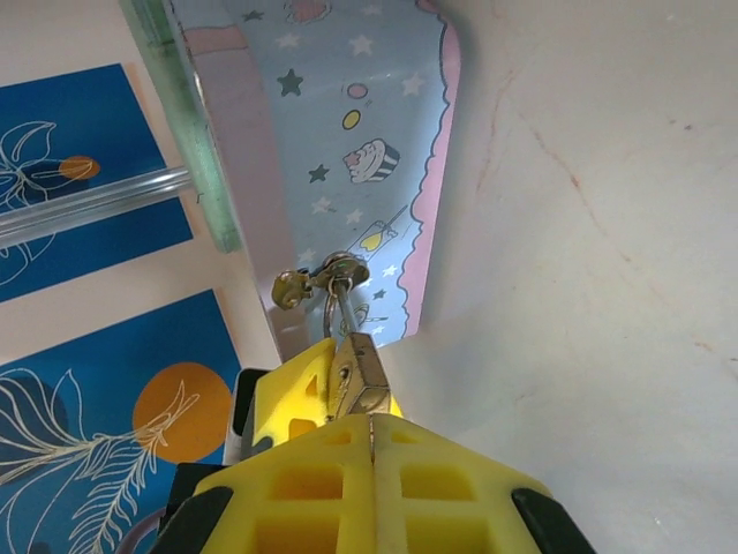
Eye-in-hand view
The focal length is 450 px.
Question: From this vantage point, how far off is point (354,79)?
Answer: The depth is 0.123 metres.

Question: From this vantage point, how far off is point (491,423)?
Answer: The depth is 0.217 metres.

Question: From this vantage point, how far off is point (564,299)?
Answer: The depth is 0.136 metres.

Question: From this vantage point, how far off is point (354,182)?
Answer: The depth is 0.149 metres.

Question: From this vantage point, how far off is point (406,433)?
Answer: The depth is 0.083 metres.

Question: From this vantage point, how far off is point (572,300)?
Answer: The depth is 0.133 metres.

